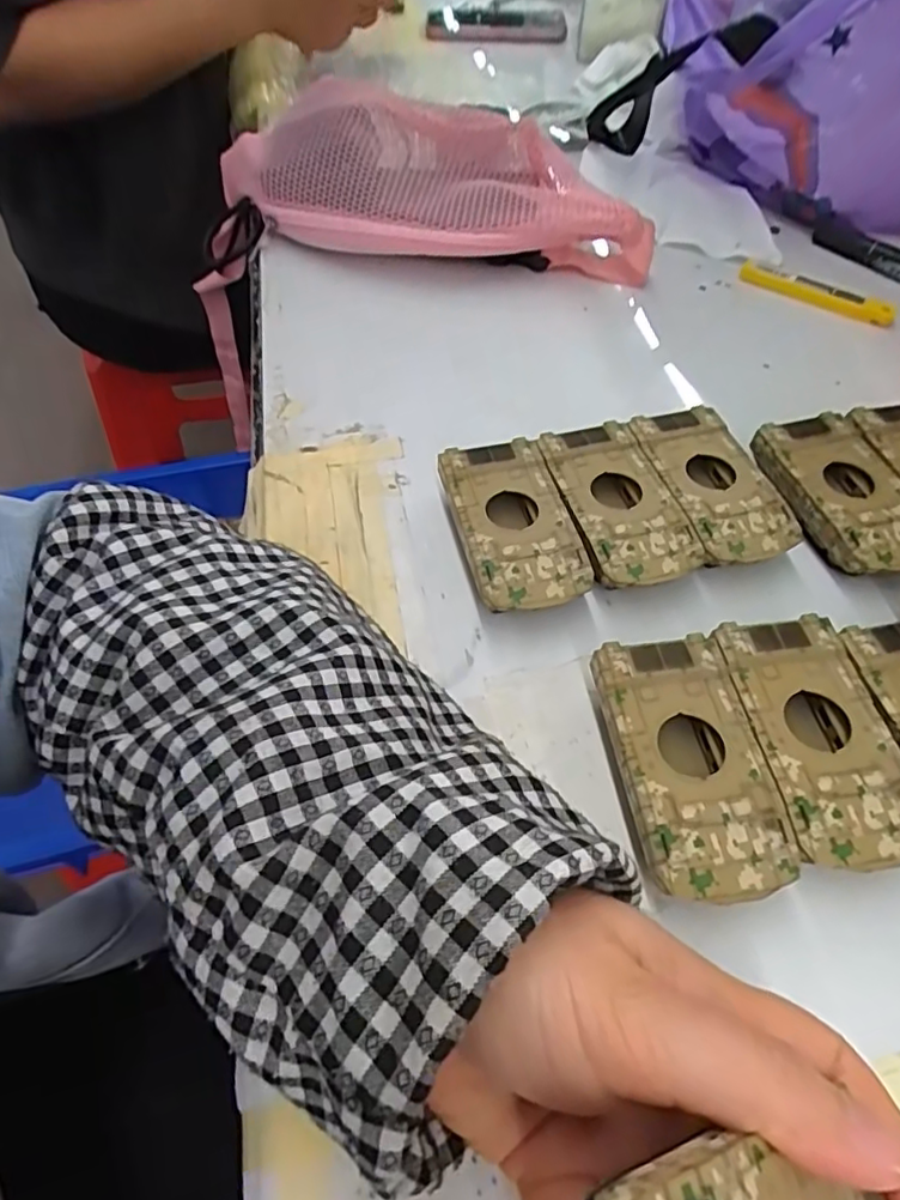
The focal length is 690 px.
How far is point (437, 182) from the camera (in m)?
0.45
